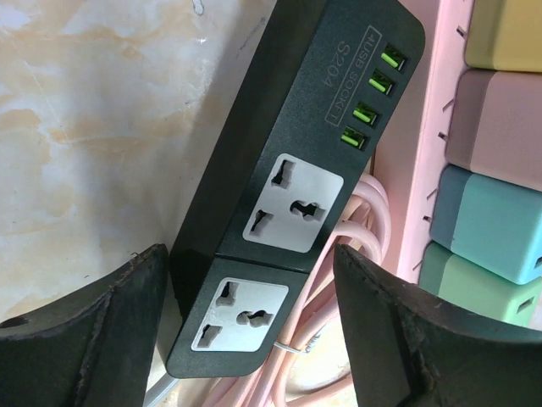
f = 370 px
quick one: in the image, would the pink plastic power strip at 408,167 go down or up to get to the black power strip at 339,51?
up
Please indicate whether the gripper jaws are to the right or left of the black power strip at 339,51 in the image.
left
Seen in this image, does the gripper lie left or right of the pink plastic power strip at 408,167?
left
